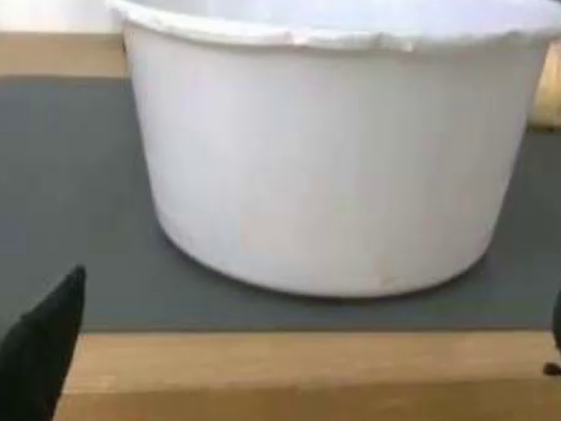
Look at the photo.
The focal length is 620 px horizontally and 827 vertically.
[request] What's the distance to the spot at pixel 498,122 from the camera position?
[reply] 27.6 cm from the camera.
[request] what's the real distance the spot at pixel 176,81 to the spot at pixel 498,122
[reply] Around 14.0 cm.
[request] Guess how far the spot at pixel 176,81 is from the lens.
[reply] Around 26.3 cm.
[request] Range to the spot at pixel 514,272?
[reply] The spot at pixel 514,272 sits about 32.7 cm away.
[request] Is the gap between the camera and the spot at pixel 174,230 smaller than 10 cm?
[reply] No.
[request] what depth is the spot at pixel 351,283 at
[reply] Looks like 28.7 cm.
